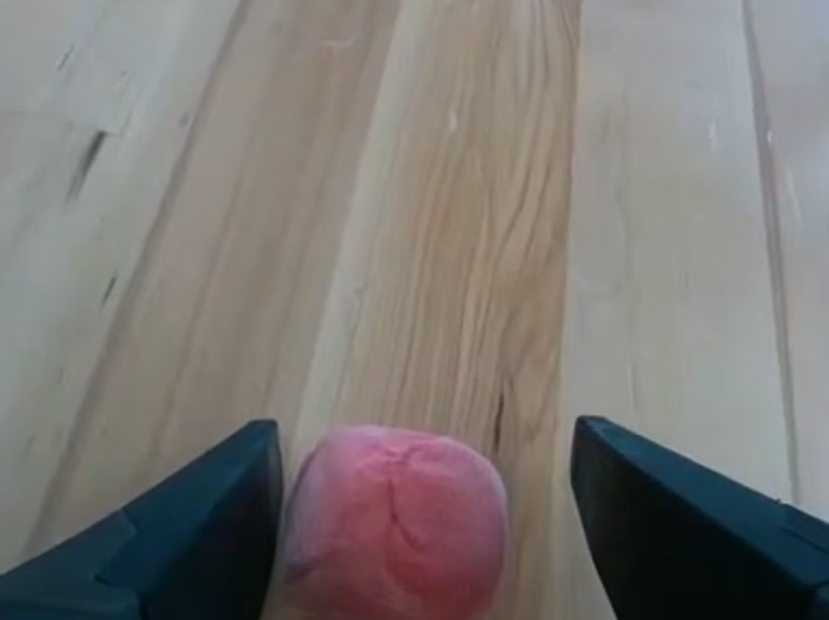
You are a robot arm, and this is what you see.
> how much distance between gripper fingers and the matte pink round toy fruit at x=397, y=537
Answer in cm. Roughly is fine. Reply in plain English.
Distance from the claw tips to the matte pink round toy fruit at x=397, y=537 is estimated at 2 cm.
